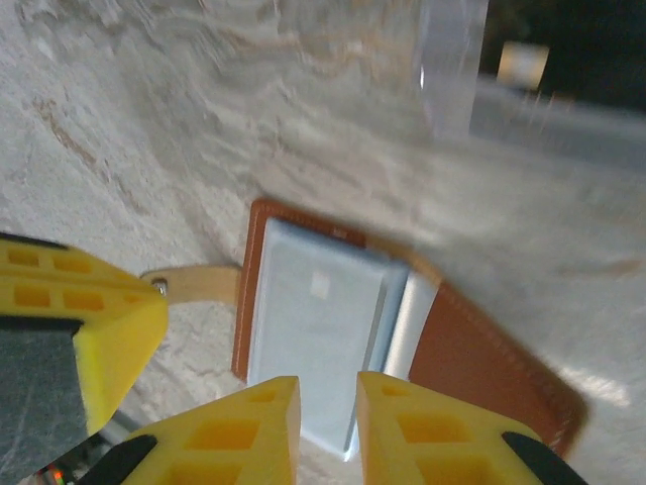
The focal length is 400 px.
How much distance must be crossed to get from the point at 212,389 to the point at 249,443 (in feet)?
0.607

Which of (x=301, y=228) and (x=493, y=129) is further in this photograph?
(x=301, y=228)

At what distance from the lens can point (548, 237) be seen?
0.433ft

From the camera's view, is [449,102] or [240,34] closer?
[449,102]

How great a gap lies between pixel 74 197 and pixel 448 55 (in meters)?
0.252

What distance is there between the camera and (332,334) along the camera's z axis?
166 mm

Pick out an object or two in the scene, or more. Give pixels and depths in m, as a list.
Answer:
- tray [454,71]: 0.134 m

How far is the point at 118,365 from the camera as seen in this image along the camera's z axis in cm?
11.0

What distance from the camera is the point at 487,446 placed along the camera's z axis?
60 mm

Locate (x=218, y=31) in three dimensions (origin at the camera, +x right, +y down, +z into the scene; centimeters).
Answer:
(-4.8, -9.6, 17.8)

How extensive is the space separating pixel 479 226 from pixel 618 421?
0.081 metres

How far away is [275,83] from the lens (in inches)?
6.69

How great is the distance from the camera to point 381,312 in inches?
6.00

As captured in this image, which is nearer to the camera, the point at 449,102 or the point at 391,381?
the point at 391,381

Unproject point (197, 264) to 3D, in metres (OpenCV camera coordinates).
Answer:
(-0.071, 0.012, 0.220)

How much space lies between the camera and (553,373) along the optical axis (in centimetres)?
14.1

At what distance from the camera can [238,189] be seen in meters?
0.194

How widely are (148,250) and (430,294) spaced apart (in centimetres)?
17.2
